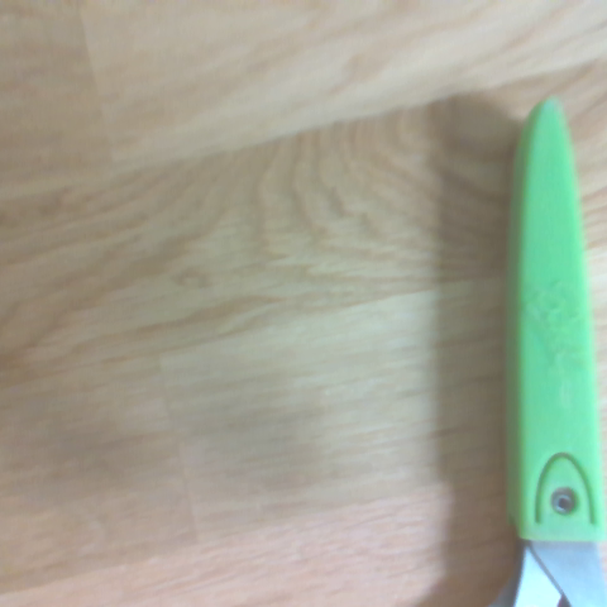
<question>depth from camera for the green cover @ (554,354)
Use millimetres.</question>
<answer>The camera is separated from the green cover @ (554,354) by 182 mm.</answer>
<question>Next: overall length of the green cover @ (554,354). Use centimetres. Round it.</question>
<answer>Based on the photo, the length of the green cover @ (554,354) is estimated at 10 cm.</answer>
